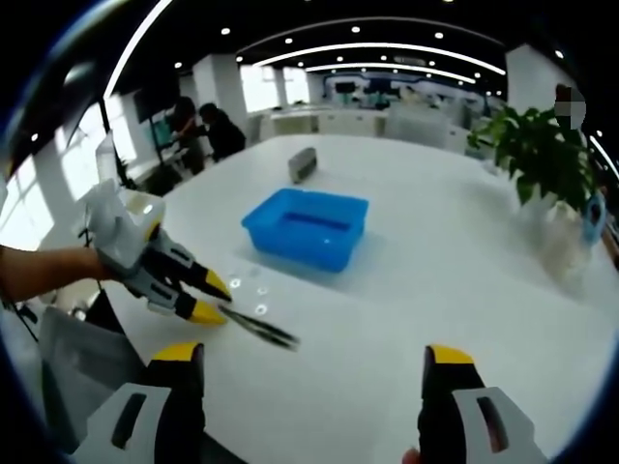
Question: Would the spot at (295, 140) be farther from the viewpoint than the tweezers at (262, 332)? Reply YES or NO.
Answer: YES

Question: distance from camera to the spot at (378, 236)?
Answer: 33 cm

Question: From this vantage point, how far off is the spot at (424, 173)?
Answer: 53 cm

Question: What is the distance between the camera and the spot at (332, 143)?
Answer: 83 cm

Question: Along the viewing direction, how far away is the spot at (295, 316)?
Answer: 23 cm

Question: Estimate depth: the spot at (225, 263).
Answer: 31 cm

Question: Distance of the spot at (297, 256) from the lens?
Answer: 29 cm

